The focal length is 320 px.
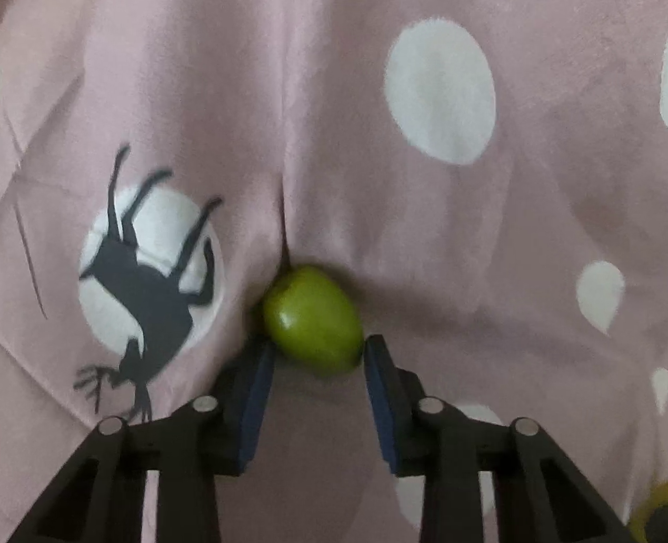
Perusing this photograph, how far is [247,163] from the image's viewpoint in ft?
0.362

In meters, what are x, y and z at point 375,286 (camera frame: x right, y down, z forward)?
(0.016, 0.006, 0.123)

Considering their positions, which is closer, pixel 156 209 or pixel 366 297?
pixel 156 209

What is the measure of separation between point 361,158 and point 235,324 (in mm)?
73

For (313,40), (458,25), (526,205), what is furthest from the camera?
(526,205)

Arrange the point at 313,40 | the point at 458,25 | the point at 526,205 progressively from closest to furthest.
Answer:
the point at 313,40 → the point at 458,25 → the point at 526,205

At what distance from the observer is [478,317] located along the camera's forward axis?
13.0cm

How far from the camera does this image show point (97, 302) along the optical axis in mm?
101

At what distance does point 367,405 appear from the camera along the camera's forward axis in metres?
0.133

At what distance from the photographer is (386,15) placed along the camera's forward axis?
0.098 metres

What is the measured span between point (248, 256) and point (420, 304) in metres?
0.070

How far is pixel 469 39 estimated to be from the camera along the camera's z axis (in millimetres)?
114

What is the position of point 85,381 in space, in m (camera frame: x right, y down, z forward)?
(-0.093, 0.042, 0.089)

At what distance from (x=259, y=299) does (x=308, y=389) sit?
0.147ft

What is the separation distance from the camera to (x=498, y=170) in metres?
0.138

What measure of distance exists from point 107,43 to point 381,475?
0.227m

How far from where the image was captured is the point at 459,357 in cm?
15.0

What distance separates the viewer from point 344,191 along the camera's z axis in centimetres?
11.0

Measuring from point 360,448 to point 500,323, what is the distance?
8.4cm

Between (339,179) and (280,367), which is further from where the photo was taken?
(280,367)

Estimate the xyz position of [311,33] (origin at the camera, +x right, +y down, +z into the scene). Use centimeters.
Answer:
(-0.7, -7.9, 8.6)

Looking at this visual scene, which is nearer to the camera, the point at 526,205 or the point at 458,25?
the point at 458,25

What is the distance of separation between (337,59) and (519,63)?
0.332 ft
